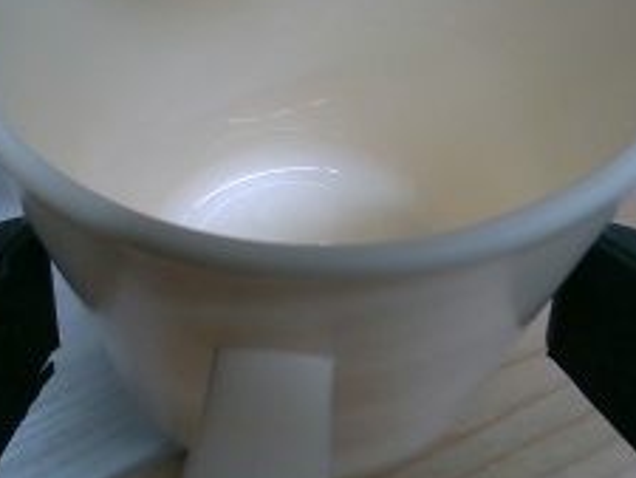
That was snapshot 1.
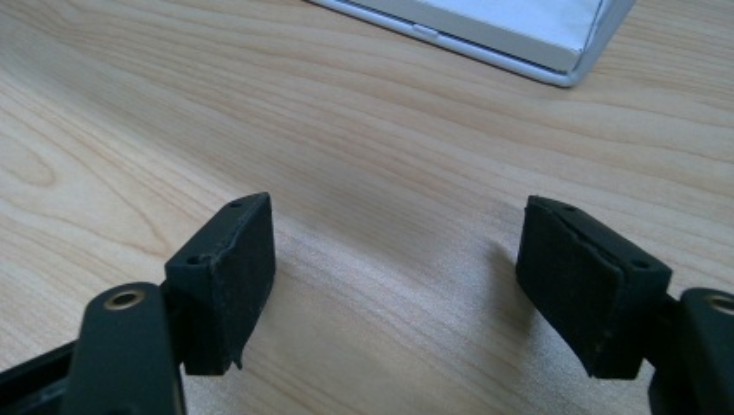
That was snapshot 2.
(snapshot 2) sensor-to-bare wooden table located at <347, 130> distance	12.9 cm
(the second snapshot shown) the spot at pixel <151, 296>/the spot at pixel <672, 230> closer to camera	the spot at pixel <151, 296>
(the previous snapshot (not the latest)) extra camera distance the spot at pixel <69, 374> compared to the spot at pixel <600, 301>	4.4 cm
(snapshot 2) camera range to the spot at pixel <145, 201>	11.5 cm
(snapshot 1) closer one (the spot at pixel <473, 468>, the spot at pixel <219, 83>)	the spot at pixel <219, 83>
